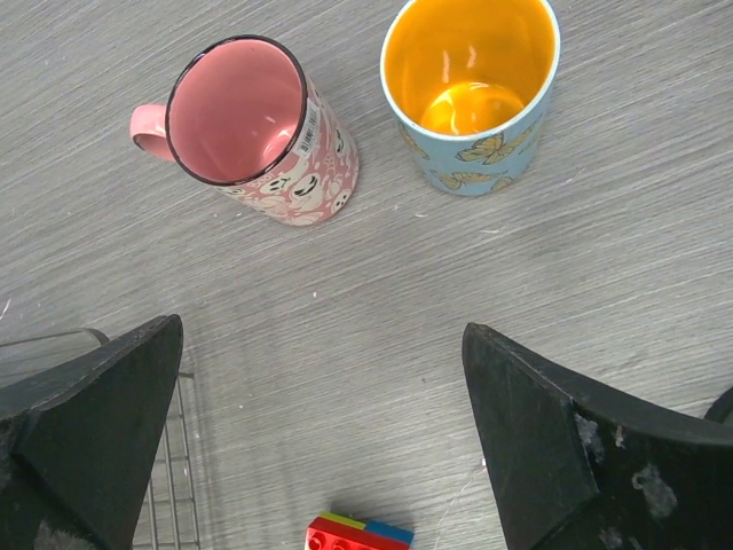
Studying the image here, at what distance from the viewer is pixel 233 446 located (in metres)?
0.37

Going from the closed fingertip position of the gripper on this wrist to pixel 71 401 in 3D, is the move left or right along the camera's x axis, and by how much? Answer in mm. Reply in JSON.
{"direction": "left", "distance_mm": 38}

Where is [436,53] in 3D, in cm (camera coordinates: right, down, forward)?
(4.1, -13.2, 29.8)

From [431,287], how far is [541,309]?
0.07 metres

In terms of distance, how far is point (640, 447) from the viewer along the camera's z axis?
69mm

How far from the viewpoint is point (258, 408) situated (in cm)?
36.8

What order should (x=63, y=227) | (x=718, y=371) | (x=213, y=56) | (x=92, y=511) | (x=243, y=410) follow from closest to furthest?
1. (x=92, y=511)
2. (x=213, y=56)
3. (x=718, y=371)
4. (x=243, y=410)
5. (x=63, y=227)

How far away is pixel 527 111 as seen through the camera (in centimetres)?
23.1

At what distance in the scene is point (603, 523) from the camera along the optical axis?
0.08 m

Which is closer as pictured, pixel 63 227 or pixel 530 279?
pixel 530 279

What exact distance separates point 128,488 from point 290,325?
0.26 metres

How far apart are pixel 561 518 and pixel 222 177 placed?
0.863 ft

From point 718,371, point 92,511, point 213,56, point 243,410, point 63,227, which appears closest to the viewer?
point 92,511

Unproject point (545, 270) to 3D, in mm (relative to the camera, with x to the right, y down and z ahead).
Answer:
(116, -3, 332)

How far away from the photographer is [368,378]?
35.1 centimetres

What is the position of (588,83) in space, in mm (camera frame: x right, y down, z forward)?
(146, -127, 338)

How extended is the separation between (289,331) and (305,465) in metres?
0.10

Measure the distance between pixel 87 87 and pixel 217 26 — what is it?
0.14 meters

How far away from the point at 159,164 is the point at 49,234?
0.426 feet

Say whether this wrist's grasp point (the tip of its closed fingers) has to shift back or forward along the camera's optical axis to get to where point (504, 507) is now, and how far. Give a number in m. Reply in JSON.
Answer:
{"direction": "back", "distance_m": 0.030}

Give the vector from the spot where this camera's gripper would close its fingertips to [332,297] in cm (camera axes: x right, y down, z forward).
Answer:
(-1.1, -0.1, 21.5)

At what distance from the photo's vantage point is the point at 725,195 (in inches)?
12.31

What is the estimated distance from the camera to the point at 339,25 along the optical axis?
0.39 metres

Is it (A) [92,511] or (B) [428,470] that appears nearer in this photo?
(A) [92,511]

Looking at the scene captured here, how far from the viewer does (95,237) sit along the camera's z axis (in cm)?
42.1

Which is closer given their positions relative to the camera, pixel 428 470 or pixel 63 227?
pixel 428 470

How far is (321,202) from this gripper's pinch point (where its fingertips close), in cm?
19.2
